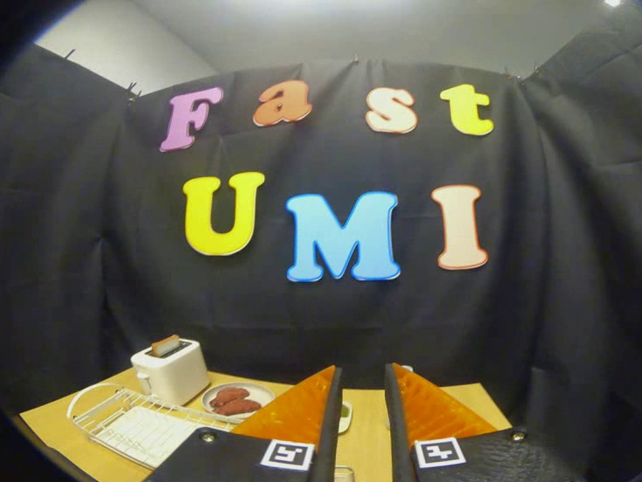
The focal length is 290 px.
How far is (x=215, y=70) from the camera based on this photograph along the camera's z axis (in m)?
1.395

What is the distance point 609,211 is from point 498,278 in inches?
17.07

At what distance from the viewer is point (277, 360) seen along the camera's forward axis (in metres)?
0.847

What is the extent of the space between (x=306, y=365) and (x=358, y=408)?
265 mm

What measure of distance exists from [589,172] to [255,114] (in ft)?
3.657

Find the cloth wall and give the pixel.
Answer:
[630,218]

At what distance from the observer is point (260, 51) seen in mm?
1355

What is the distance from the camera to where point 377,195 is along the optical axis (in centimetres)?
84.3

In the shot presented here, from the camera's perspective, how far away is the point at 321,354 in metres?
0.833

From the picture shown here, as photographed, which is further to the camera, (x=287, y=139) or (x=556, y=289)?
(x=287, y=139)

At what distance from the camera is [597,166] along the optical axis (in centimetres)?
50.4

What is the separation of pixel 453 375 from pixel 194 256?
38.13 inches

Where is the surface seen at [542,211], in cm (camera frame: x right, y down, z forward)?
(70.0, -12.2, 71.5)

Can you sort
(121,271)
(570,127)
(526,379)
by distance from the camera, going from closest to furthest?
(570,127) < (526,379) < (121,271)

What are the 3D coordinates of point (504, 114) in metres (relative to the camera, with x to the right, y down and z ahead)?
(0.644, -0.553, 0.794)

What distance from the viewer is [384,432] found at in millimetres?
486

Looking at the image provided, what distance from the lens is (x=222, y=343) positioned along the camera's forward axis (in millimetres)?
869

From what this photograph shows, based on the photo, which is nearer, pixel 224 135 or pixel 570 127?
pixel 570 127
